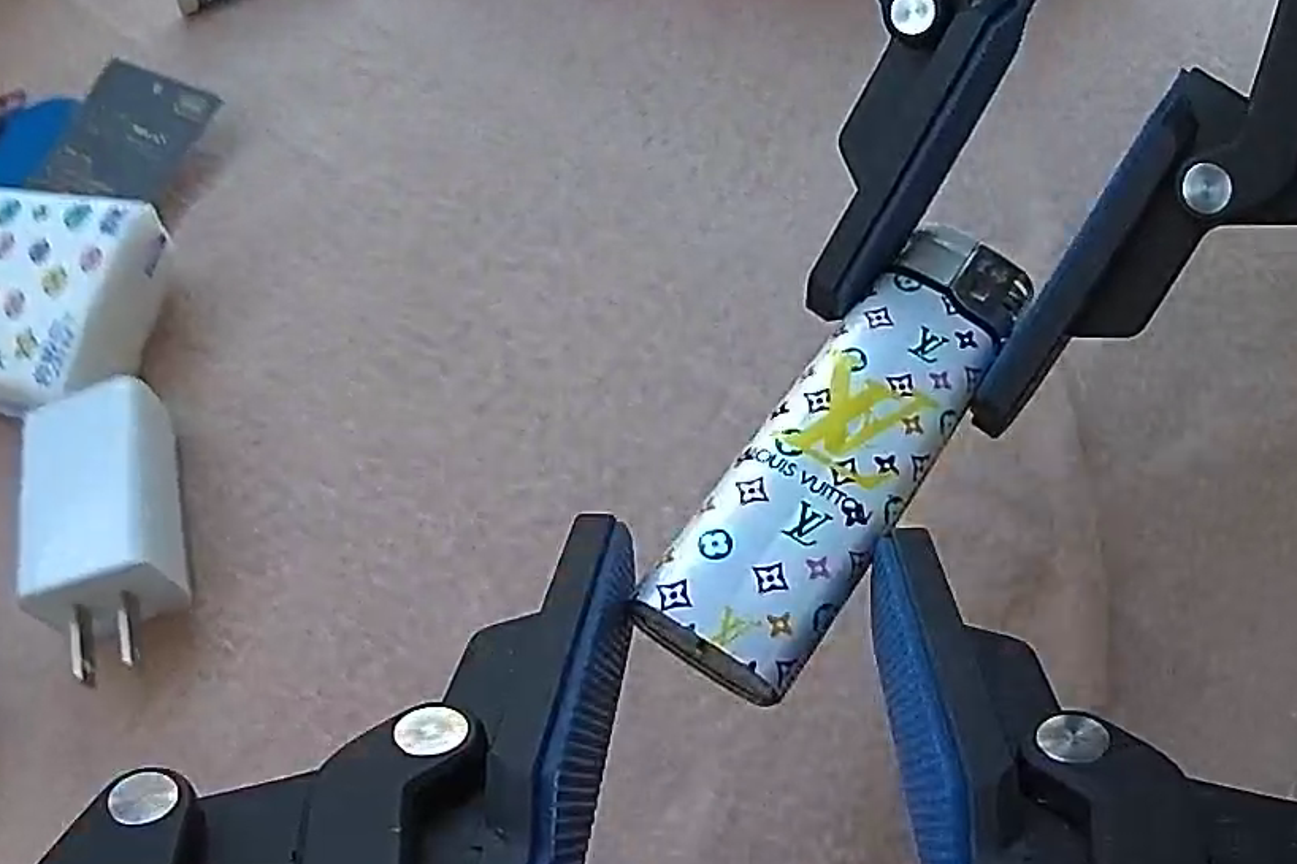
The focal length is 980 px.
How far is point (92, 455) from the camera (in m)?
0.166
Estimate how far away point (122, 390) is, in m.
0.176
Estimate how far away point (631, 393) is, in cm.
20.3
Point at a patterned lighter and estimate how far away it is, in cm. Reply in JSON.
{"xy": [760, 571], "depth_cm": 12.0}
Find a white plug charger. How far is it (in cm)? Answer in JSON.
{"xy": [99, 500], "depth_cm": 16.0}
